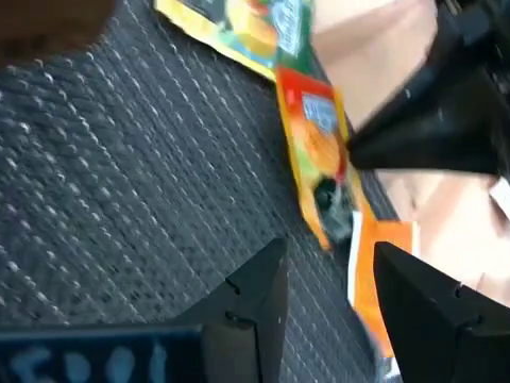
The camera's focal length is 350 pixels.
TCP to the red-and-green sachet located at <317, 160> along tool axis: 2.5 inches.
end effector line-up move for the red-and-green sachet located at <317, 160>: 0.2 inches left, then 0.6 inches up.
